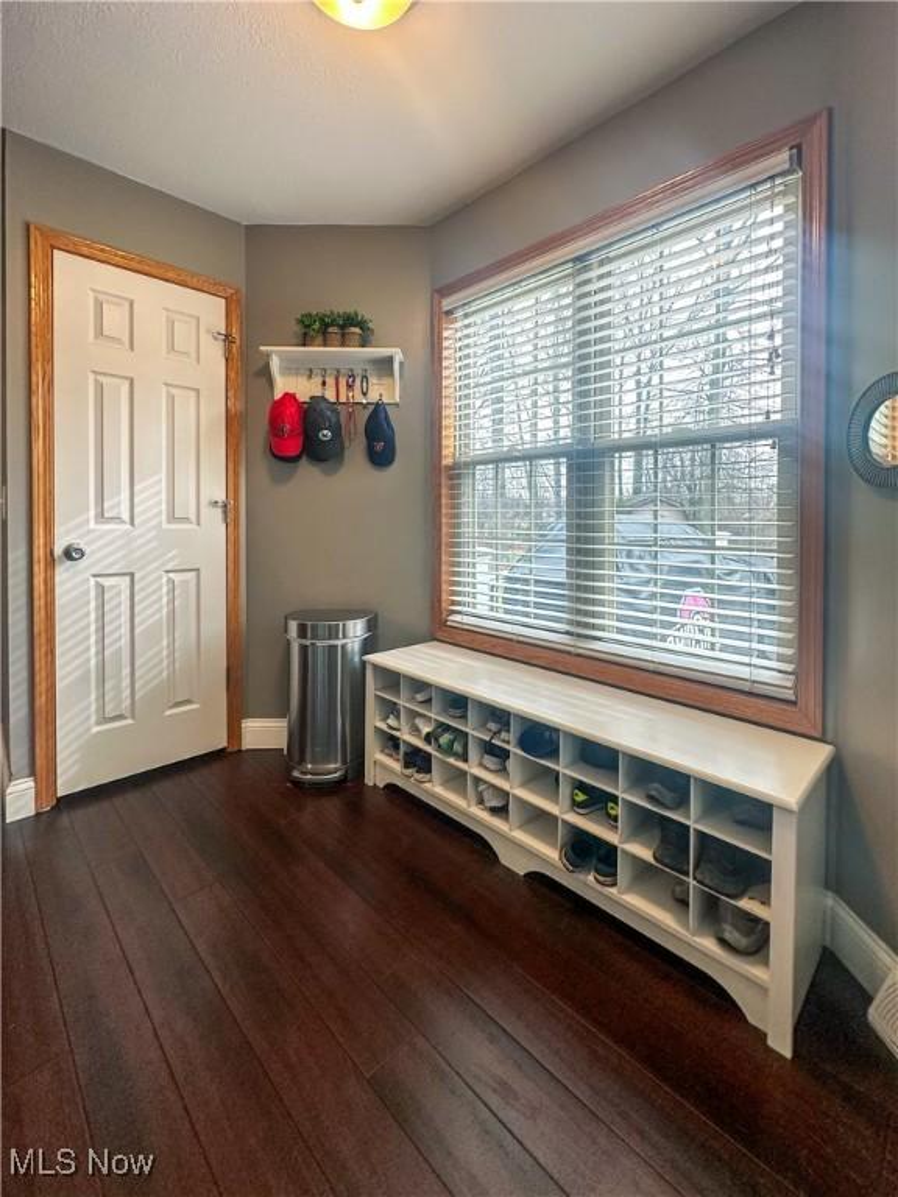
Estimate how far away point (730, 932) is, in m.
1.28
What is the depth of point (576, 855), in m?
1.61
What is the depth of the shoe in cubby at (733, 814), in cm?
134.9
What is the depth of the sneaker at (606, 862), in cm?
156.2
